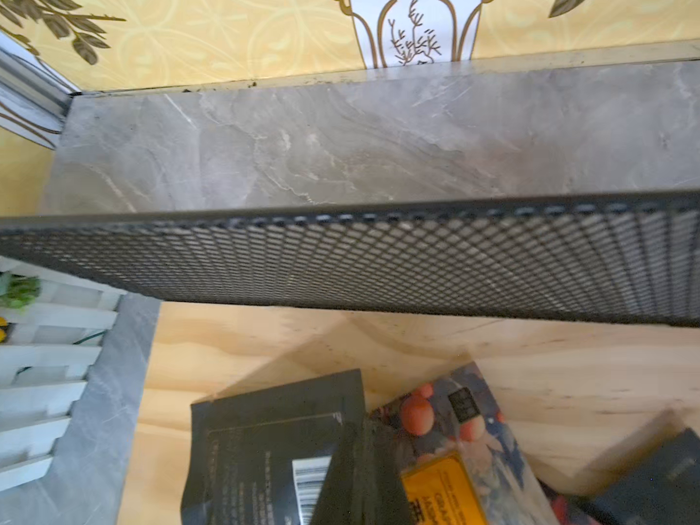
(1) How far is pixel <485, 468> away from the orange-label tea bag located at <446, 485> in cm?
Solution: 1.4
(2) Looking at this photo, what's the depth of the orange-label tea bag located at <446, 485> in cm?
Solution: 11.1
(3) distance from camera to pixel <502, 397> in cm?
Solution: 12.1
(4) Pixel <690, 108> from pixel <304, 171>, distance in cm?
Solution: 36.5
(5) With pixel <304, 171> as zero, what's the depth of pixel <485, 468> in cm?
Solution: -25.1
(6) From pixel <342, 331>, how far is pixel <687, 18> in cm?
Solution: 41.6
